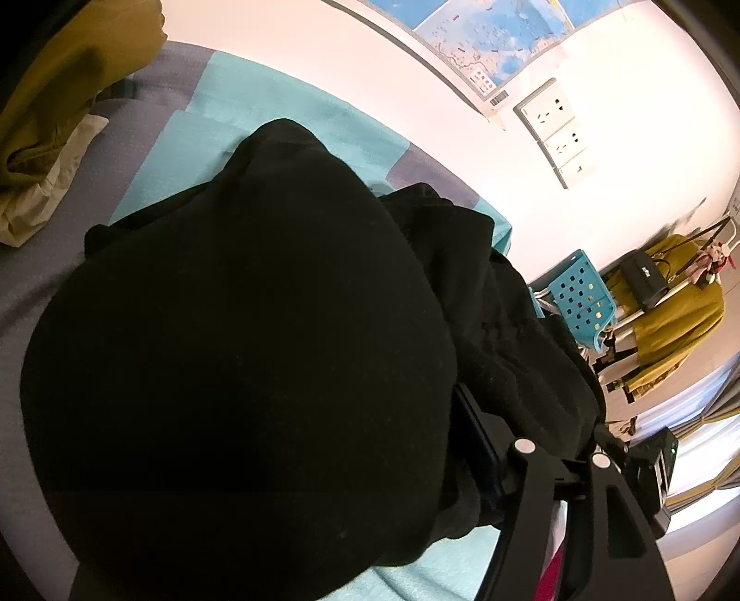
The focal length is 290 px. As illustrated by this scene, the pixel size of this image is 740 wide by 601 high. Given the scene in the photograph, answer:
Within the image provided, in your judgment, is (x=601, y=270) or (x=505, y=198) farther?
(x=601, y=270)

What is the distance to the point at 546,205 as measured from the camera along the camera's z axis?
47.7 centimetres

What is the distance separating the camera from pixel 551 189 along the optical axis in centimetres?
43.4

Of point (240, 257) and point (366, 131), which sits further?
point (366, 131)

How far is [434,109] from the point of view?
0.903ft

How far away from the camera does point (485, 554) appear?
151mm

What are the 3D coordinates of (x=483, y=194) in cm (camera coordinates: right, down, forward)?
(18.9, -21.5, 42.6)

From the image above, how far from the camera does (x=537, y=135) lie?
1.035 feet

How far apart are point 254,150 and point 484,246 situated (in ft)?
0.507

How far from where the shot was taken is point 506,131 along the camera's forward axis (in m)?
0.312

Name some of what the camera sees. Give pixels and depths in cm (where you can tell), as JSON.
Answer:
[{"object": "blue perforated basket", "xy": [578, 301], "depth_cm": 68.9}, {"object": "large black garment", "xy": [241, 352]}, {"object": "mustard garment", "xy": [671, 324]}]

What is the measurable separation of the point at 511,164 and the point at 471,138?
0.100 metres

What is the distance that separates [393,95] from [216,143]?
211 mm

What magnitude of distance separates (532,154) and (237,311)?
48.9 cm

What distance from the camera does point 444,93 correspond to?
25.4 centimetres

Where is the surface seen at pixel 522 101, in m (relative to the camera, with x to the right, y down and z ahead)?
(0.205, -0.298, 0.260)

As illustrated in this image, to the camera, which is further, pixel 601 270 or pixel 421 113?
pixel 601 270

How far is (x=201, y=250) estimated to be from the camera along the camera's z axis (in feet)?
0.278
